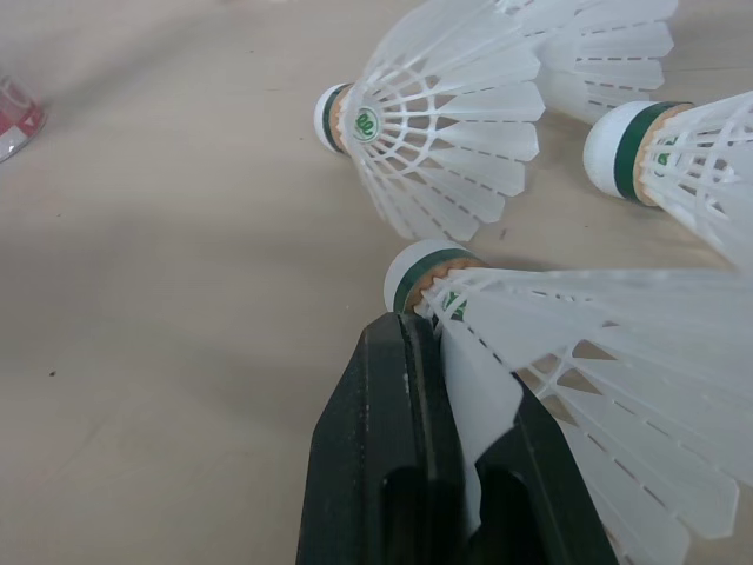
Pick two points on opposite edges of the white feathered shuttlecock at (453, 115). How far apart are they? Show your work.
True span ≈ 6.7 cm
Endpoints: (370, 195), (528, 45)
Span in the image = sqrt((528 - 370)^2 + (195 - 45)^2) = 218 px
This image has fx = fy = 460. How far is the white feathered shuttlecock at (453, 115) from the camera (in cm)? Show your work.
Distance = focal length * true span / span in the image = 460 * 6.7 / 218 = 14.1 cm
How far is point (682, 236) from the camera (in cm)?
12.4
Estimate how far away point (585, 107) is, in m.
0.156
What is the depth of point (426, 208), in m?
0.149
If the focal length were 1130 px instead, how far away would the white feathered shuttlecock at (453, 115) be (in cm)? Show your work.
Distance = focal length * true span / span in the image = 1130 * 6.7 / 218 = 34.7 cm
